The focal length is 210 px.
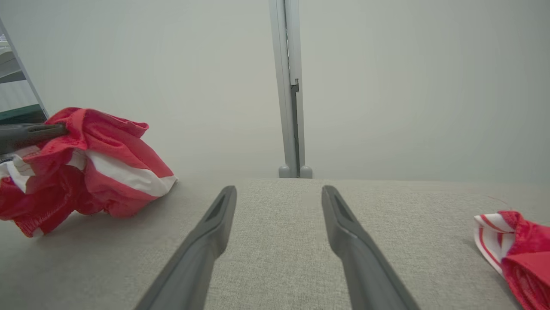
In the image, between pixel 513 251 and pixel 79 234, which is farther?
pixel 79 234

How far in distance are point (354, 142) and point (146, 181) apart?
1.739ft

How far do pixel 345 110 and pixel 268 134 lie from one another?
0.235 metres

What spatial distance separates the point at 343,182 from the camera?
1.130ft

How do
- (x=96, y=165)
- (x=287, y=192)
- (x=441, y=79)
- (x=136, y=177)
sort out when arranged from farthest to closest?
(x=441, y=79), (x=287, y=192), (x=136, y=177), (x=96, y=165)

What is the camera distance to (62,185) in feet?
0.805

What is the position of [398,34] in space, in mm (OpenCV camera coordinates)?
(283, -315, 475)

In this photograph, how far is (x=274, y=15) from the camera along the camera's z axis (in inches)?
20.46

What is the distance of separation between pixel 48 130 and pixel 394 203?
39.0 cm

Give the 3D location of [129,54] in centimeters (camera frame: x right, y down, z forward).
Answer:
(-45.1, -36.4, 64.5)

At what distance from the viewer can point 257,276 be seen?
7.50 inches

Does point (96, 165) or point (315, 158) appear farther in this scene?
point (315, 158)

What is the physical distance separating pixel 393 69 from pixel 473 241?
44.6 cm

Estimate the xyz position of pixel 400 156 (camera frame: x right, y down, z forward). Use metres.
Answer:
(0.354, -0.046, 0.596)

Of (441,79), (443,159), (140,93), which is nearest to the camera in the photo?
(441,79)

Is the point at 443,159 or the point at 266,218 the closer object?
the point at 266,218

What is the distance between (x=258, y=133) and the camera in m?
0.669

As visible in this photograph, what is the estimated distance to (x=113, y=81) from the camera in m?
0.697

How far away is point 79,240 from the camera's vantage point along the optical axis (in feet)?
0.866

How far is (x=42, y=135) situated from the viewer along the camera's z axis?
192mm

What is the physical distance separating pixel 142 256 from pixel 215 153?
0.540 m

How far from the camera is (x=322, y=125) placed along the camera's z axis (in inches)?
24.08

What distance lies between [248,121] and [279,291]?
556mm
